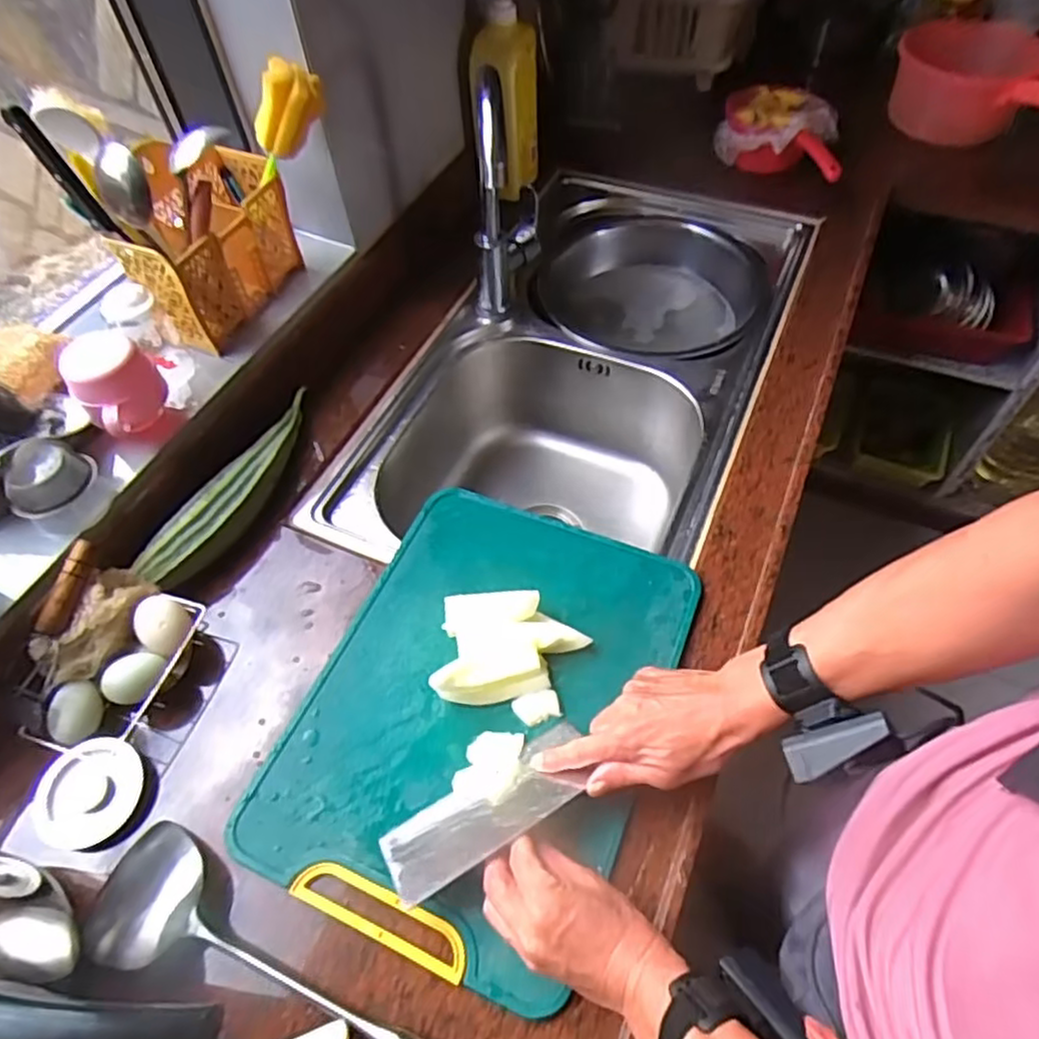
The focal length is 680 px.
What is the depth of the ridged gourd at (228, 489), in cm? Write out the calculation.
Edge pixels: (304, 394), (130, 570)
Real span ≈ 26.1 cm
Span in the image = √((304 − 130)² + (570 − 394)²) = 247 px
Depth = focal length × real span ÷ span in the image = 680 × 26.1 ÷ 247 = 71.9 cm
